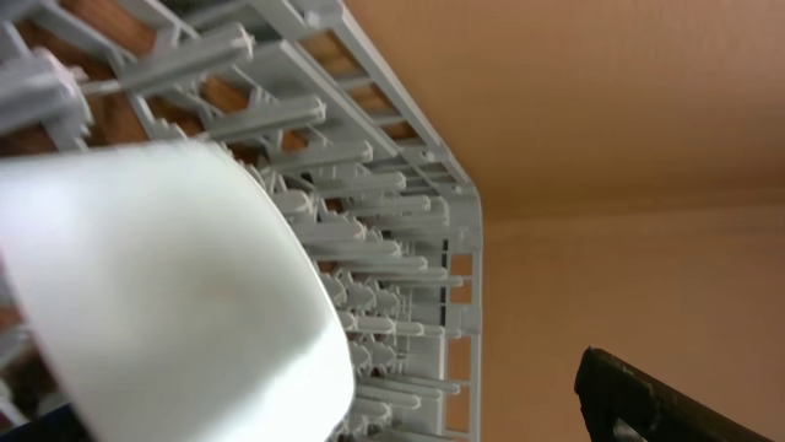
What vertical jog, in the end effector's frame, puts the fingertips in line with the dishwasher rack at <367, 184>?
Shift 3.1 centimeters down.
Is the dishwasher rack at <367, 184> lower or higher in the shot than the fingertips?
In the shot, the dishwasher rack at <367, 184> appears higher than the fingertips.
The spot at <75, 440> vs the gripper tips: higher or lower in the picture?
The spot at <75, 440> is lower in the picture.
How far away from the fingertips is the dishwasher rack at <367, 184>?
21.8 centimeters in a straight line.
